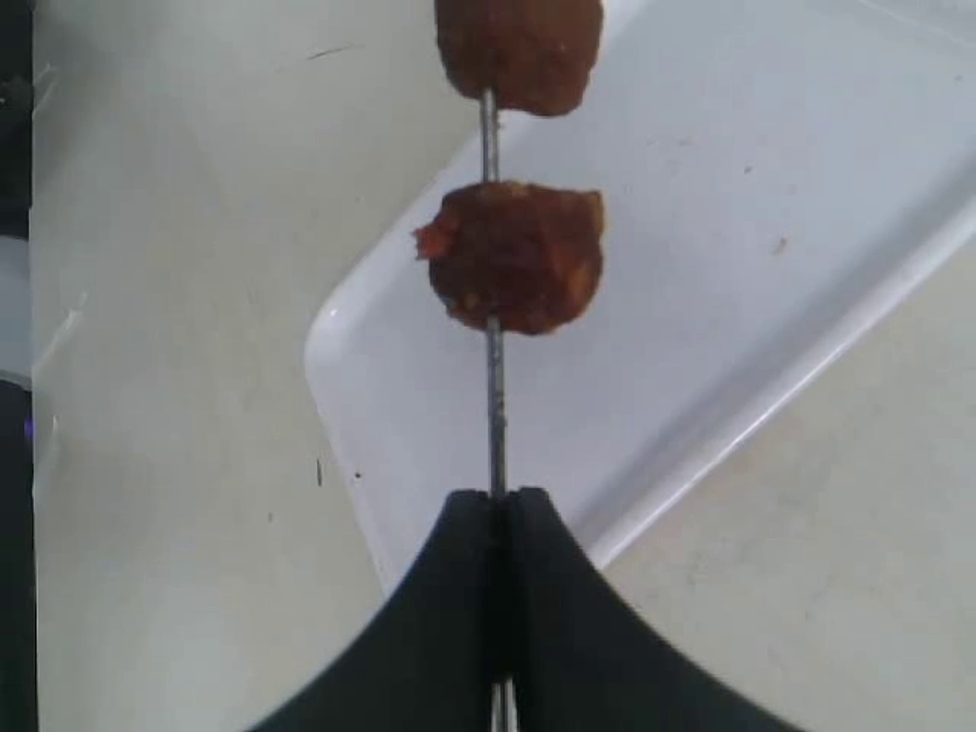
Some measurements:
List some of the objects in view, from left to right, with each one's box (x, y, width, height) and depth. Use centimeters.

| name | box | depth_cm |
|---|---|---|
| white tray | [307, 0, 669, 589] | 24.1 |
| brown meat piece | [416, 181, 188, 155] | 10.1 |
| brown meat piece | [436, 0, 168, 116] | 10.5 |

